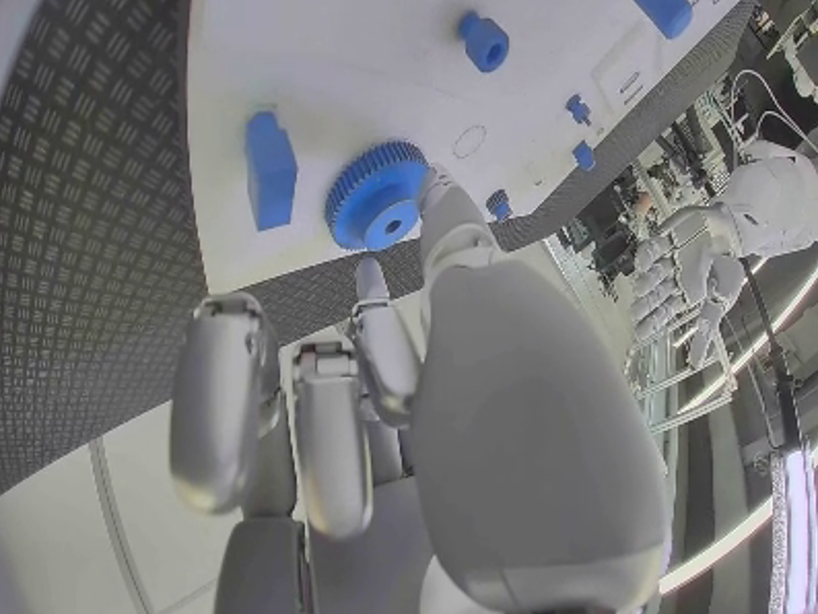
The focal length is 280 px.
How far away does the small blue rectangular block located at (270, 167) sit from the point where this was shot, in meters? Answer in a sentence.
The small blue rectangular block located at (270, 167) has a depth from the camera of 0.07 m.
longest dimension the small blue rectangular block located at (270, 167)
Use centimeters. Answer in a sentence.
Physically, the small blue rectangular block located at (270, 167) is about 3 cm in length.
